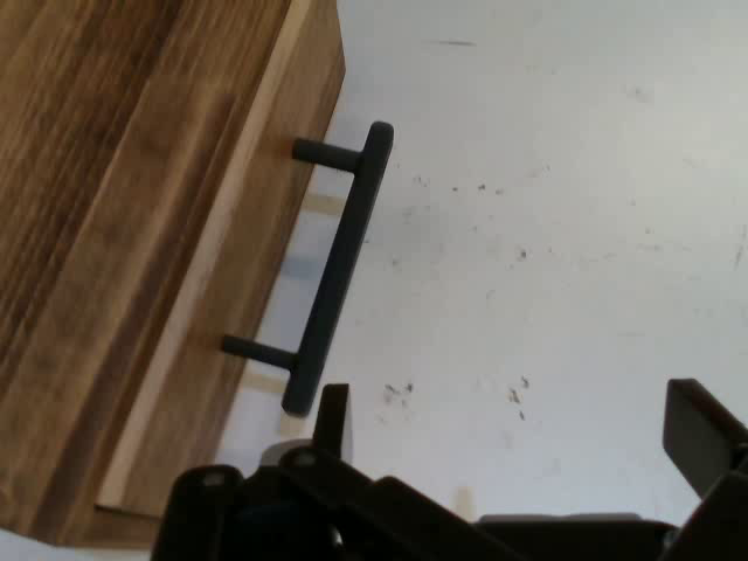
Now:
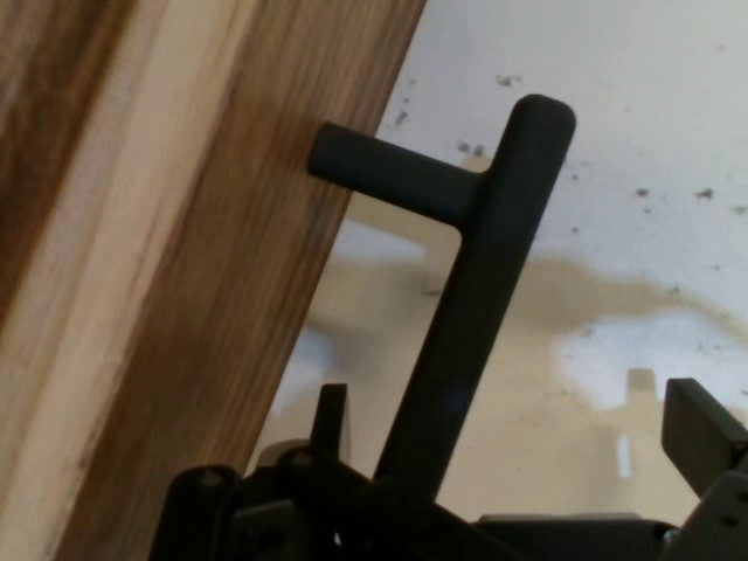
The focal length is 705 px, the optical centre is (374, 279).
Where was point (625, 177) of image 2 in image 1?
[448, 183]
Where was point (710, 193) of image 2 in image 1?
[485, 186]
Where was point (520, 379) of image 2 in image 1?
[411, 274]
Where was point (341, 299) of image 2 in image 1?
[321, 249]
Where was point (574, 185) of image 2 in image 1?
[426, 189]
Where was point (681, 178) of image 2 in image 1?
[472, 181]
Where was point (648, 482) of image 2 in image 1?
[474, 310]
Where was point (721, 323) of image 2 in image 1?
[497, 238]
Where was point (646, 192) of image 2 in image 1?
[458, 188]
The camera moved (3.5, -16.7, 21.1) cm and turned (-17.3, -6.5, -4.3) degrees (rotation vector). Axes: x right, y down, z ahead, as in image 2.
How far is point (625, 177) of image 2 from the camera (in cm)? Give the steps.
Same point in image 1: (448, 183)
Lens distortion: small
With the camera's turn undone = (448, 183) rotated by (17.3, 6.5, 4.3) degrees = (558, -45)
Disparity in y = -45 - 177 = -222 px
Pixels from centre = -45 - 279 = -324 px
Depth = (focal length * move down - pixels from centre * move ahead) / disparity = (705 * (-16.7) - (-324) * 21.1) / (-222) = (-11773.5 - (-6836.4)) / (-222) = -4937.1 / (-222) = 22.2 cm
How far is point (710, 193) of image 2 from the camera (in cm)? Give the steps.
Same point in image 1: (485, 186)
Lens distortion: small
With the camera's turn undone = (485, 186) rotated by (17.3, 6.5, 4.3) degrees = (600, -40)
Disparity in y = -40 - 193 = -233 px
Pixels from centre = -40 - 279 = -319 px
Depth = (focal length * move down - pixels from centre * move ahead) / disparity = (705 * (-16.7) - (-319) * 21.1) / (-233) = (-11773.5 - (-6730.9)) / (-233) = -5042.6 / (-233) = 21.6 cm
